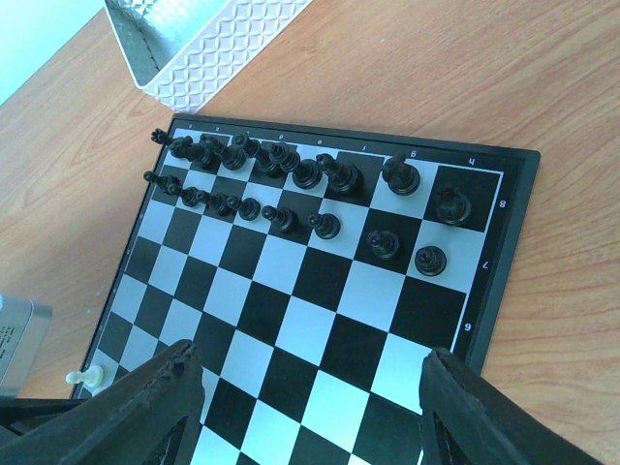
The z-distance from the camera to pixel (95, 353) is 0.30 meters.
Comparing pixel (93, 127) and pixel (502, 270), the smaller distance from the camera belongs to pixel (502, 270).
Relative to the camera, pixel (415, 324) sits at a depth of 0.19 meters.
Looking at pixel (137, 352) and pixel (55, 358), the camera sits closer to pixel (137, 352).
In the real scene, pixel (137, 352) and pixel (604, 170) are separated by 0.31 meters, point to point.
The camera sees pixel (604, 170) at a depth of 0.18 meters.
